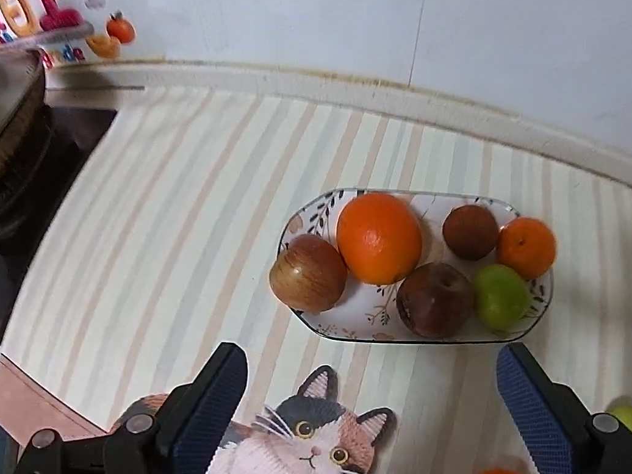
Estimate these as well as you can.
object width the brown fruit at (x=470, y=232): 54 mm
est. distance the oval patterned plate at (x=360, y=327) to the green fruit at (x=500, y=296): 129 mm
